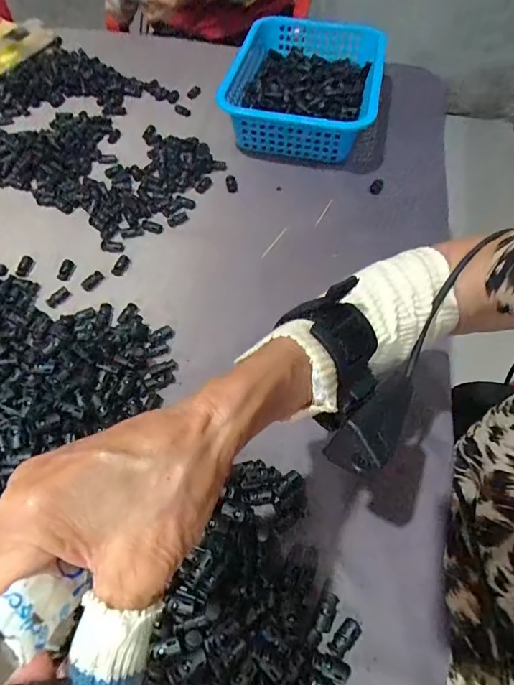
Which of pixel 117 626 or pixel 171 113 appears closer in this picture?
pixel 117 626

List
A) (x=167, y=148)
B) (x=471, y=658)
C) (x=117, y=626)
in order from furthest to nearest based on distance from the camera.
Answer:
(x=167, y=148), (x=471, y=658), (x=117, y=626)

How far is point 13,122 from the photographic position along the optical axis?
27.11 inches

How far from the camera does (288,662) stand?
0.985ft

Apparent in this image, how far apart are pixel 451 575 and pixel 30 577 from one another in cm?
30.8

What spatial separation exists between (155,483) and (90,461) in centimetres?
2.5

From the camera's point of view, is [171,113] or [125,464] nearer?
[125,464]

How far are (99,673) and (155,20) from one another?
1.025 m

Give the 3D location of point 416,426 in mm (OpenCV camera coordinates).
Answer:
(151, 80, 403)

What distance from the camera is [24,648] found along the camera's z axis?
12.6 centimetres

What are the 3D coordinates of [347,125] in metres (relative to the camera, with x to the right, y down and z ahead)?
(0.122, -0.291, 0.571)

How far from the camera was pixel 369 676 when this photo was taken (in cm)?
31.4

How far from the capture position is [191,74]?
0.906 meters

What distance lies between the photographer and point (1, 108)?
2.267ft

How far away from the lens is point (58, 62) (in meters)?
0.734

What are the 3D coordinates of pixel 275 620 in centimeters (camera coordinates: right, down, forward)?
(1.4, 20.7, 31.7)

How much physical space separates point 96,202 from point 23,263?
4.95 inches

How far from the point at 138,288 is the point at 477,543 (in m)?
0.419

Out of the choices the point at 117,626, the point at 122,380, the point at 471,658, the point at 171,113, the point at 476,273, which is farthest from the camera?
the point at 171,113

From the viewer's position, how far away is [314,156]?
2.082ft

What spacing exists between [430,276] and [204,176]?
1.412 ft

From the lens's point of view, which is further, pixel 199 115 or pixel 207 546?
pixel 199 115

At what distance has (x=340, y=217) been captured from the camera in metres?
0.603
